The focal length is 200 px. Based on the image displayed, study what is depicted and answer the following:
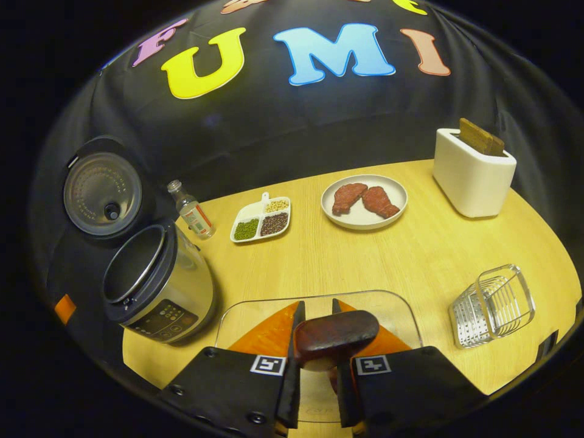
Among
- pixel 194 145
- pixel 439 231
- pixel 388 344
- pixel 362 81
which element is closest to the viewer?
pixel 388 344

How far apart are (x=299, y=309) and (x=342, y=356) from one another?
6.7 cm

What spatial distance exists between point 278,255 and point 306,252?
0.190 ft

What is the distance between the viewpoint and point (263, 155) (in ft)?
1.973

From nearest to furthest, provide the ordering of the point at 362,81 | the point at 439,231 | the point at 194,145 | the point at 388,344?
the point at 388,344, the point at 439,231, the point at 362,81, the point at 194,145

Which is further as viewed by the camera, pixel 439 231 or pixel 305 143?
pixel 305 143

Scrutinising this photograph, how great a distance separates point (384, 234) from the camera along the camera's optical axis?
1.105ft

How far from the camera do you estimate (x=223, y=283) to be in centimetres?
36.7

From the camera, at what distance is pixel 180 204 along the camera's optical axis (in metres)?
0.439

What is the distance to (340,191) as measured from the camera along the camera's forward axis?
45.9 centimetres

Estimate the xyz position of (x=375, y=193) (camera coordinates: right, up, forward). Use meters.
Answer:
(0.189, 0.067, 0.414)

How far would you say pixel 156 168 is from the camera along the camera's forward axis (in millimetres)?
618

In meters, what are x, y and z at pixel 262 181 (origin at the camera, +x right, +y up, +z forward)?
(-0.104, 0.147, 0.663)

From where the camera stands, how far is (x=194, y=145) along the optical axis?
0.571 metres

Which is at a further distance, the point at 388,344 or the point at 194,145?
the point at 194,145

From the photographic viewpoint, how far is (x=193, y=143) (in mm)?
565

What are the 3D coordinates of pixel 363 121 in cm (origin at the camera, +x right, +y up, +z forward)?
(21.3, 35.3, 51.3)

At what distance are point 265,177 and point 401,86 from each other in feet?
1.952

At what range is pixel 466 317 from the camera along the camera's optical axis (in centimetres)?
12.9

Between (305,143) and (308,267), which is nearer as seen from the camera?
(308,267)

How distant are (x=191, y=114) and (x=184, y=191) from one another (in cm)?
32.2

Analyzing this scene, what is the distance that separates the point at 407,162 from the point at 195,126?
28.14 inches

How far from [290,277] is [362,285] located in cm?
12.6
